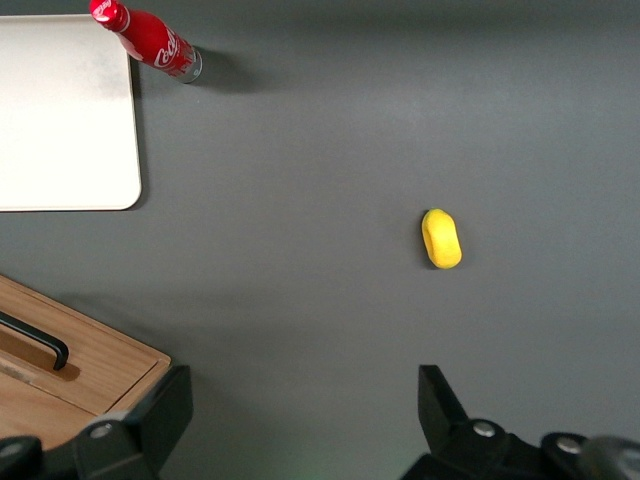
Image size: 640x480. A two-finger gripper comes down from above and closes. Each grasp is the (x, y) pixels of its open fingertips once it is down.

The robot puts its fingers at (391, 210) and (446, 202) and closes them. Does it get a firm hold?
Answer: No

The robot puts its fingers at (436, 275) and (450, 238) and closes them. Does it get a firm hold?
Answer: No

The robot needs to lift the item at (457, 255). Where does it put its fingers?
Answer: [[417, 242], [459, 234]]

